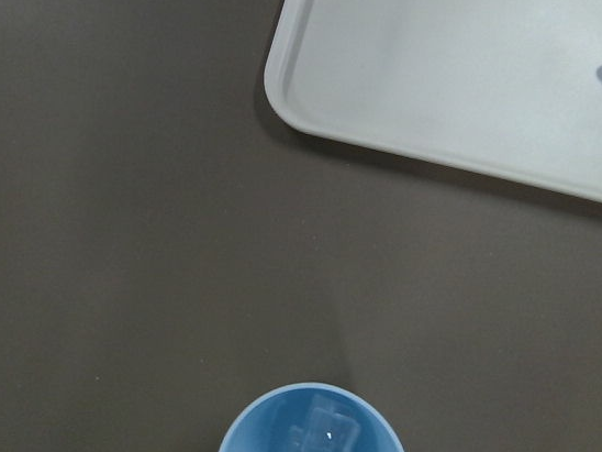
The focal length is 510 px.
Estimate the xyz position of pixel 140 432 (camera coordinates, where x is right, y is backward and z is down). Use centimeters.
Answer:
(-8.9, -27.9, 11.4)

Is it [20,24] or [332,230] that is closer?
[332,230]

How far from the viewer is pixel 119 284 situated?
0.293m

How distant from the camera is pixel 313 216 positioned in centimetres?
29.5

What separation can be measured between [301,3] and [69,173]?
17.6 cm

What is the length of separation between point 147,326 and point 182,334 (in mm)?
21

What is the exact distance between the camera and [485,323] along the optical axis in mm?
281

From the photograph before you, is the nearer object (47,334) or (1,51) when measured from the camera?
(47,334)

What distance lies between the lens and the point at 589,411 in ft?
0.890

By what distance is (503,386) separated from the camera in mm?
275

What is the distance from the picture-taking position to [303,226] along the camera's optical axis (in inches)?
11.59

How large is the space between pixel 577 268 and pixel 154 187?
0.245 metres

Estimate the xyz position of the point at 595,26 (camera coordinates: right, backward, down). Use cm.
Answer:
(17.6, -30.5, -11.9)

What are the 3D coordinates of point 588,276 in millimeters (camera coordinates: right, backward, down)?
(158, -283, 28)

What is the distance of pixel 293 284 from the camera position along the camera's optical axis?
289 millimetres

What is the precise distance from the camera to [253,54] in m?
0.314

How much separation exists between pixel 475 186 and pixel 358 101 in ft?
0.275

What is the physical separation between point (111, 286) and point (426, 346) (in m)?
0.182

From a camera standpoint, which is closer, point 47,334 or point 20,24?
point 47,334

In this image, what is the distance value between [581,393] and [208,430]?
201 millimetres

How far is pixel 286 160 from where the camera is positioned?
301 millimetres
